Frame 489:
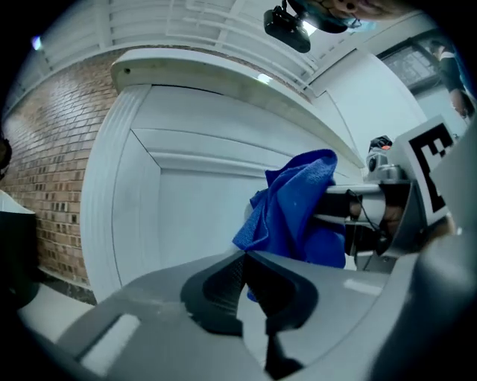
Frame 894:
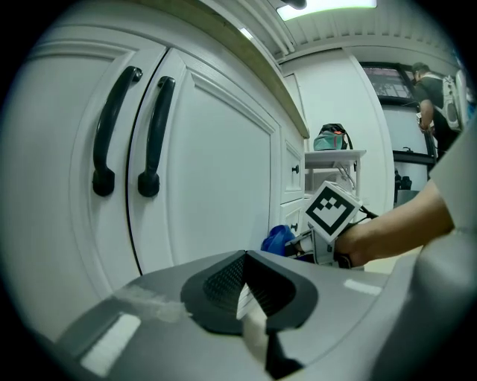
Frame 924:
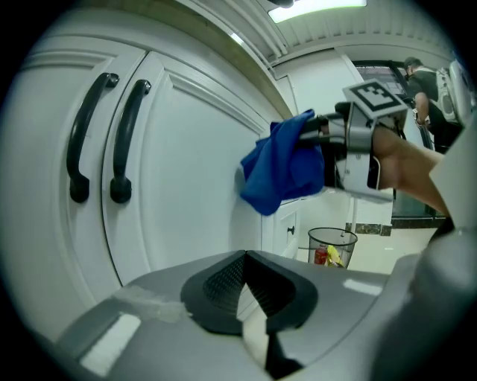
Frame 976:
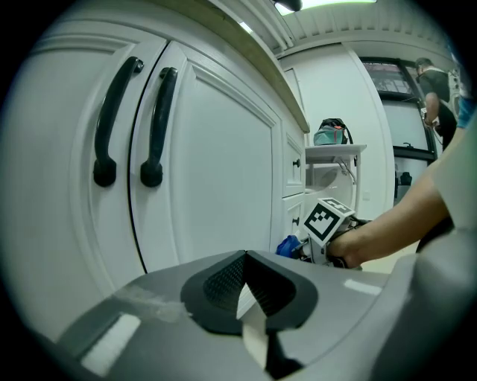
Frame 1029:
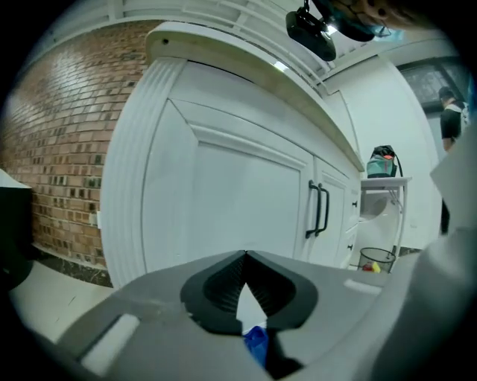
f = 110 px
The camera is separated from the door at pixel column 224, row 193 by 13.7 centimeters.
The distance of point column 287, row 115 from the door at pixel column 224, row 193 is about 19.7 centimeters.
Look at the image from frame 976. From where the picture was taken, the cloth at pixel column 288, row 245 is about 24.4 centimeters away.
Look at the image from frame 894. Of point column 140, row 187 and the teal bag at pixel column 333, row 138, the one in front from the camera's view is point column 140, row 187.
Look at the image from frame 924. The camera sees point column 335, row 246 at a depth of 35.2 centimeters.
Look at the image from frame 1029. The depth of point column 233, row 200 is 14.3 centimeters.
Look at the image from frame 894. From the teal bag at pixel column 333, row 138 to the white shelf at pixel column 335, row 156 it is 24.2 centimeters.
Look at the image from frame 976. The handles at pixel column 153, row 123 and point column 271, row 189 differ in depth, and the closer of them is the handles at pixel column 153, row 123.
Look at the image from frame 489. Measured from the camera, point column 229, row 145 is 14.1 centimeters away.
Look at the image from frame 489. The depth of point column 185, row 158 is 11.5 centimeters.
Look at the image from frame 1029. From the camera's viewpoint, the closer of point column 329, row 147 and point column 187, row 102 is point column 187, row 102.
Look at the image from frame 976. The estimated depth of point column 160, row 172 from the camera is 8.0 centimeters.
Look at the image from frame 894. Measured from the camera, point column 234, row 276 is 8.2 centimeters away.
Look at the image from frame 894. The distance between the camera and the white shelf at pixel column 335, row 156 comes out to 65.0 centimeters.
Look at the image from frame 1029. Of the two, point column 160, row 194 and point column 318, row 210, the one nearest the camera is point column 160, row 194.
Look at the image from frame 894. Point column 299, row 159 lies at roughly 44.9 centimeters from the camera.
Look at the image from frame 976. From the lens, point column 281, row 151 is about 27.7 centimeters away.
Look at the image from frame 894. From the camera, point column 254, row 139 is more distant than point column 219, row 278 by 13.4 centimeters.
